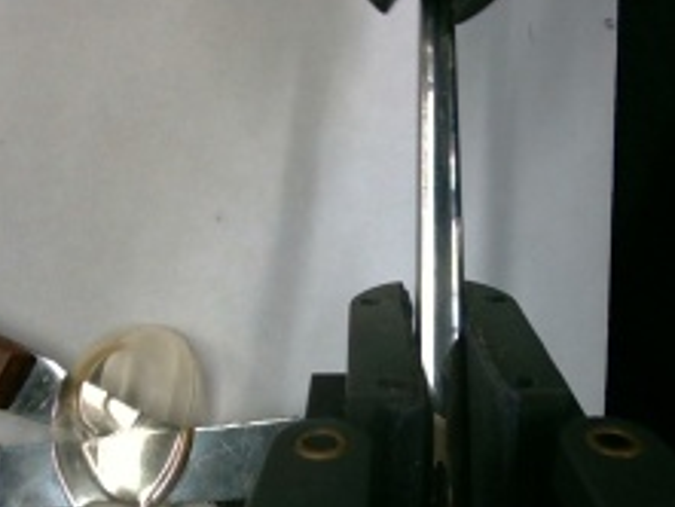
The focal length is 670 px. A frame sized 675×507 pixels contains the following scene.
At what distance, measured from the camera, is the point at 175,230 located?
5.97 inches

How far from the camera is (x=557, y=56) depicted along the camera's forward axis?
0.162 m

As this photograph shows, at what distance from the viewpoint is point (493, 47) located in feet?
0.536

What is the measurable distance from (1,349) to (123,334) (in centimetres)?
2.3

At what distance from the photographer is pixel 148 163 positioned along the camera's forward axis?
15.8 centimetres

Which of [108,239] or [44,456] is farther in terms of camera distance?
[108,239]

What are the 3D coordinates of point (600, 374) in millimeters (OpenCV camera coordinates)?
(56, 26, 136)

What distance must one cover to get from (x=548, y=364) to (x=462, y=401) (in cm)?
1.4

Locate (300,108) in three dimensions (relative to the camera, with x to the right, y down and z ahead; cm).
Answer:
(-0.8, -3.4, 16.0)

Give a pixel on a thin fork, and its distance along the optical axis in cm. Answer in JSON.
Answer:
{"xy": [435, 154], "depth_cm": 9.7}

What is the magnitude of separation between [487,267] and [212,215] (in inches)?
2.47

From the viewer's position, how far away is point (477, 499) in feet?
0.263

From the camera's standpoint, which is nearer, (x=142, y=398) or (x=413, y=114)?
(x=142, y=398)

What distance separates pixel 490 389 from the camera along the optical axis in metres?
0.078

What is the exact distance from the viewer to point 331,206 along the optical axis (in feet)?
0.498

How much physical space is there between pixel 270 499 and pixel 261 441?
0.071m

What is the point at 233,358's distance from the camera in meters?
0.141

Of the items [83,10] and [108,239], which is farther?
[83,10]
